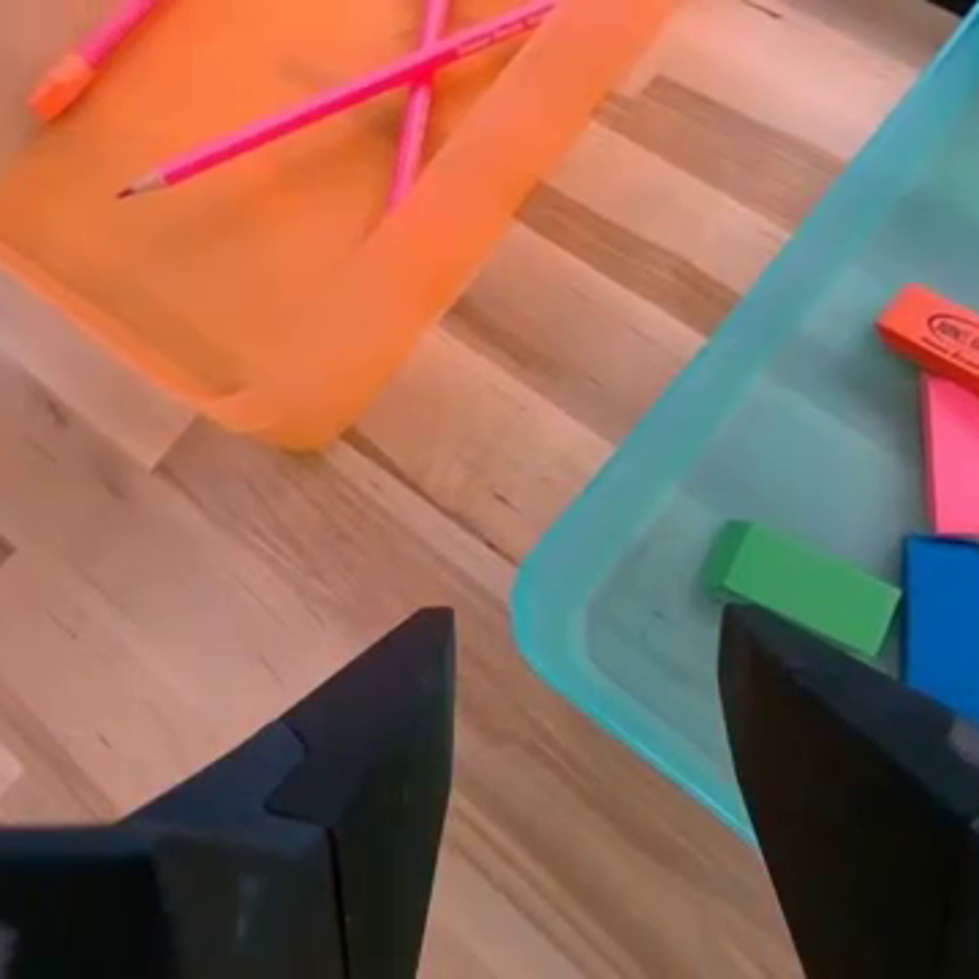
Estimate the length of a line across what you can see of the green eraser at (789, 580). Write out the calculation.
Actual span ≈ 5.0 cm
Edges: (714, 550), (890, 622)
Apparent span = sqrt((890 - 714)^2 + (622 - 550)^2) = 190 px
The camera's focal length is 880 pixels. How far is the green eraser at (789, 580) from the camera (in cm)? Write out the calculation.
Depth = focal length * actual span / apparent span = 880 * 5.0 / 190 = 23.2 cm
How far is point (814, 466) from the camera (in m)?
0.253
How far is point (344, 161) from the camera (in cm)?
29.7
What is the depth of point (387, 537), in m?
0.261
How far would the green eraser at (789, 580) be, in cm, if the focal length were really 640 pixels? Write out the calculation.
Depth = focal length * actual span / apparent span = 640 * 5.0 / 190 = 16.8 cm
